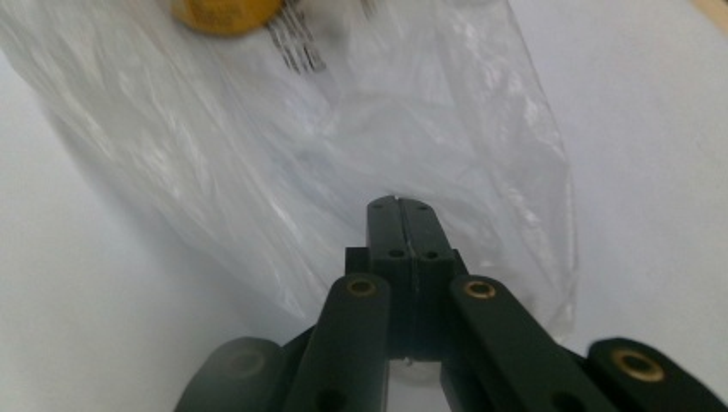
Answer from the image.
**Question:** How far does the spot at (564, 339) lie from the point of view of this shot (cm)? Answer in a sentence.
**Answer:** The camera's distance to the spot at (564, 339) comes out to 16.0 cm.

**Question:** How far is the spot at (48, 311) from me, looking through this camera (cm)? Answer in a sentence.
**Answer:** Seen from the camera, the spot at (48, 311) lies at a depth of 13.4 cm.

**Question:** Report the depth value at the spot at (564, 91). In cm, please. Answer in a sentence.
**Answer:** The distance between the lens and the spot at (564, 91) is 20.3 cm.

